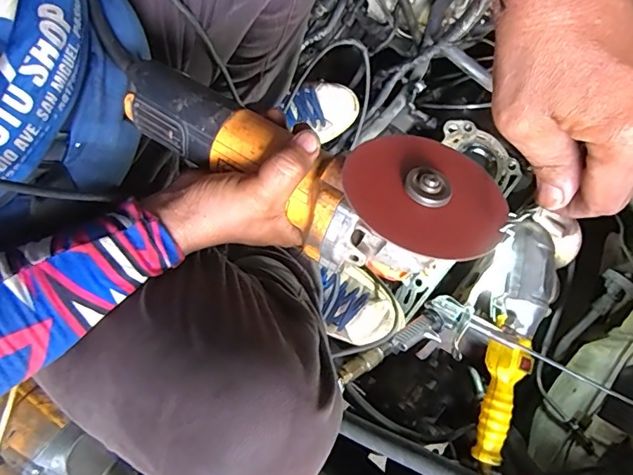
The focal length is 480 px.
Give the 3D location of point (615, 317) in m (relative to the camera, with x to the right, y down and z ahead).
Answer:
(0.548, 0.147, 0.870)

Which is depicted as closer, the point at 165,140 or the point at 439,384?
the point at 165,140

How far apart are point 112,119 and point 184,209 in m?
0.115

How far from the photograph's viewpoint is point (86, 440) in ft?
1.219

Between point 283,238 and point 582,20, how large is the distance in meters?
0.227

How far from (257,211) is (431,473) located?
314 mm

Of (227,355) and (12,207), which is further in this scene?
(12,207)

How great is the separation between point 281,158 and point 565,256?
0.613m

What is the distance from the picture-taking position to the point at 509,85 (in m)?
0.216

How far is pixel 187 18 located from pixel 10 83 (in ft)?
0.634

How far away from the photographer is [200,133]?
34.1cm

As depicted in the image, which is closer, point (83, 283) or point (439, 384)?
point (83, 283)

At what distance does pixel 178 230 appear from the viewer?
1.048ft

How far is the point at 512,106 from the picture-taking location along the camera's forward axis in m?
0.218

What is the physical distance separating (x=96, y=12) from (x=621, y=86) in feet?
1.180

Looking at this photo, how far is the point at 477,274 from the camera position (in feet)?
2.310

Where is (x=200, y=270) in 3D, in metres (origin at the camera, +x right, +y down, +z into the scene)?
(-0.083, 0.023, 0.339)

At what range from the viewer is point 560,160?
0.235m

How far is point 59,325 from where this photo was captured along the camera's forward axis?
300mm

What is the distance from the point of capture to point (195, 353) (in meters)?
0.271

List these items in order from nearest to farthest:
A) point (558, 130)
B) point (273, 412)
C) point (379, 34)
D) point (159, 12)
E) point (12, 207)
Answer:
point (558, 130) < point (273, 412) < point (12, 207) < point (159, 12) < point (379, 34)

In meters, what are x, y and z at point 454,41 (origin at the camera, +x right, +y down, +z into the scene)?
(0.210, -0.299, 0.726)

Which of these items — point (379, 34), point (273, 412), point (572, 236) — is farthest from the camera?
point (379, 34)
